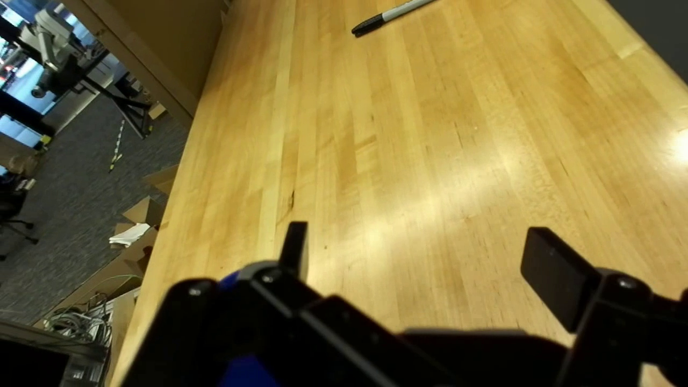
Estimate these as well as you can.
Q1. Which is nearer in depth, the surface at [199, 270] or the tabletop at pixel [419, 161]?
A1. tabletop at pixel [419, 161]

Q2. What is the depth value of the surface at [486, 176]? Report lengths in millimetres. Digits only.
A2. 321

Q3. Range to the surface at [461, 264]? Report lengths in millimetres. Digits only.
A3. 292

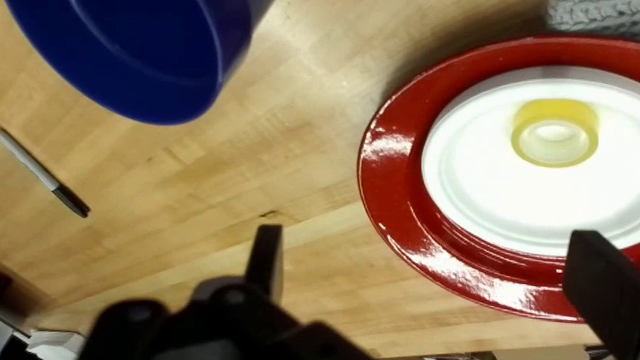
Q4. Which is nearer in depth, the surface at [626, 11] or the red plate at pixel [397, 173]?
A4. surface at [626, 11]

Q5. What is the depth value of the white dish at pixel [585, 194]? Report lengths in millimetres. Digits only.
A5. 325

Q6. Range to the surface at [316, 121]? Report lengths in millimetres. Digits only.
A6. 385

